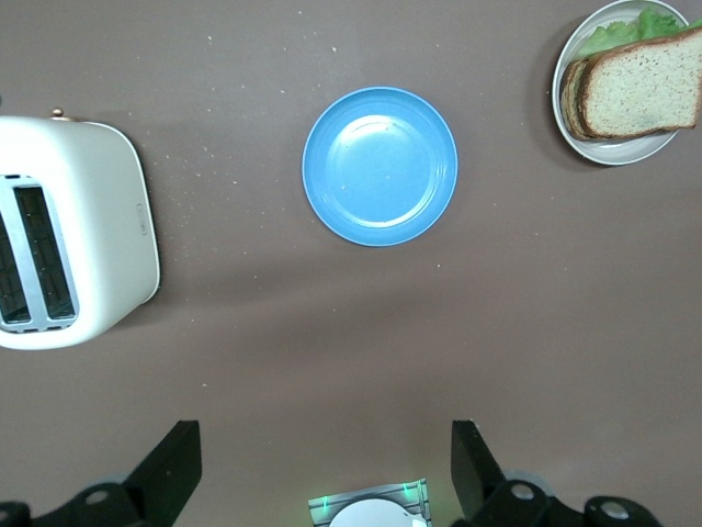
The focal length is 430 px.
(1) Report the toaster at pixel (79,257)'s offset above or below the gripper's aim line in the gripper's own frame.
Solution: In gripper coordinates, the vertical correction needed to align with the toaster at pixel (79,257) is 5.2 centimeters up.
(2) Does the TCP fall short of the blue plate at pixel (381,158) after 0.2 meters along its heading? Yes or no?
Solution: Yes.
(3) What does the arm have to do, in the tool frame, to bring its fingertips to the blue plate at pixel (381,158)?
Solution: It's 4.4 centimeters to the right, 16.9 centimeters up and 40.4 centimeters forward.
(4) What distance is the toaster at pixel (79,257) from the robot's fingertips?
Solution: 35.0 centimeters, roughly.
